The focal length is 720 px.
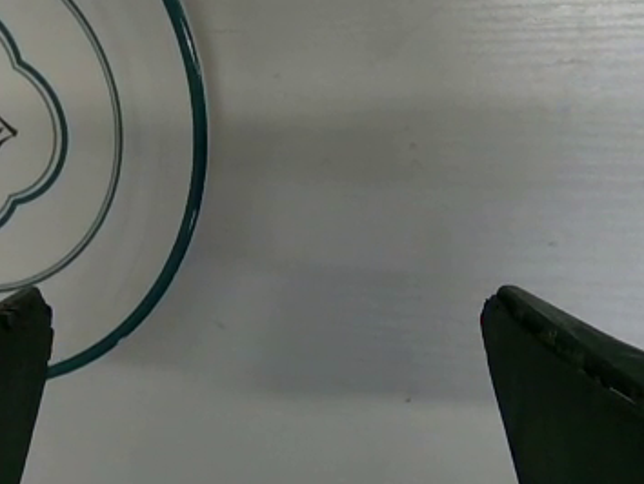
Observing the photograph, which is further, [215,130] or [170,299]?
[170,299]

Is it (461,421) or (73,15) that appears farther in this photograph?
(461,421)

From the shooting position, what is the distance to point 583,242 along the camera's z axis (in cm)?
20.7

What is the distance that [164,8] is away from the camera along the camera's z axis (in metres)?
0.200

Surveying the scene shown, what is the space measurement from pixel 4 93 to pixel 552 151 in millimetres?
165

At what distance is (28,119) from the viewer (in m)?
0.217

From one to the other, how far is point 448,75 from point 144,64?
0.088m

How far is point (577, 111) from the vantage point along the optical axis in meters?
0.195

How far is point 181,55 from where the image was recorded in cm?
20.4

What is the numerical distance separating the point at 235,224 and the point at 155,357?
0.056 meters

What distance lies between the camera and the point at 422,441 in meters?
0.235

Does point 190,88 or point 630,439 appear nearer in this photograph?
point 630,439

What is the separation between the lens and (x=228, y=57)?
0.665 ft

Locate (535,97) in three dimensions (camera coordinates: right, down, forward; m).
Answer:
(0.058, -0.039, 0.195)

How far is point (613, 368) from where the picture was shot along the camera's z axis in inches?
3.96

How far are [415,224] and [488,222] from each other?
0.021 meters

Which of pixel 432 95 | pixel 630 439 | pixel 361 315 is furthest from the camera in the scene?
pixel 361 315

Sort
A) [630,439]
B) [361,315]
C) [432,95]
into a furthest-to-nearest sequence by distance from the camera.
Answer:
[361,315]
[432,95]
[630,439]

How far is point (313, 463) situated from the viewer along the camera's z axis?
24.3 centimetres

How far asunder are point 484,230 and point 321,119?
0.057m

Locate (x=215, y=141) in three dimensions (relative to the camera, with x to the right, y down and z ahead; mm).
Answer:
(-32, -30, 211)

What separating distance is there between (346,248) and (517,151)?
0.185 feet

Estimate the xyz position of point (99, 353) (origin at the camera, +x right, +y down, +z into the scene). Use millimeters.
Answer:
(-75, 37, 238)
